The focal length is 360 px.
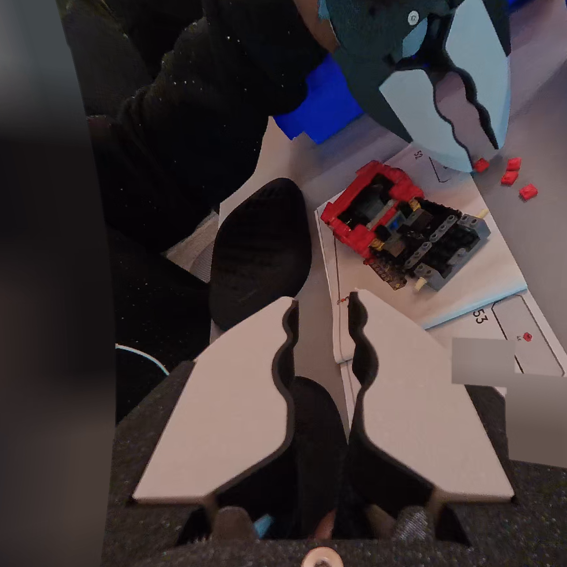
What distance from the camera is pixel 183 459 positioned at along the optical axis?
6.8 cm

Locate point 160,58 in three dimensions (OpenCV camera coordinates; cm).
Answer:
(-29.6, -55.1, 102.4)

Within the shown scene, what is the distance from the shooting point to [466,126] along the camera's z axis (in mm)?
292

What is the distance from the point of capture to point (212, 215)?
562 millimetres

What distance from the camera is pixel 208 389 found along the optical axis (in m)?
0.085

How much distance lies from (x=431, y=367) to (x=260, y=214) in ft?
1.124

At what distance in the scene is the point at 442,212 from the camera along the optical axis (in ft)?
0.800

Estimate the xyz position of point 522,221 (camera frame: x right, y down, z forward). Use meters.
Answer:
(0.151, -0.038, 0.212)

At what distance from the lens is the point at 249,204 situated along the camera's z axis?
1.449 feet

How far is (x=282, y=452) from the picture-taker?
67mm

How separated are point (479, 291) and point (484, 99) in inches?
4.85

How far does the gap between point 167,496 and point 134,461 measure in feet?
0.038

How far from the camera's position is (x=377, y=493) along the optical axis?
65 mm

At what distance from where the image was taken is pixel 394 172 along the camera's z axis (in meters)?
0.277

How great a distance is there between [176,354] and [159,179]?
7.19 inches

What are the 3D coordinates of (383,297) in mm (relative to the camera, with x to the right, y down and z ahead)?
(73, 12, 247)
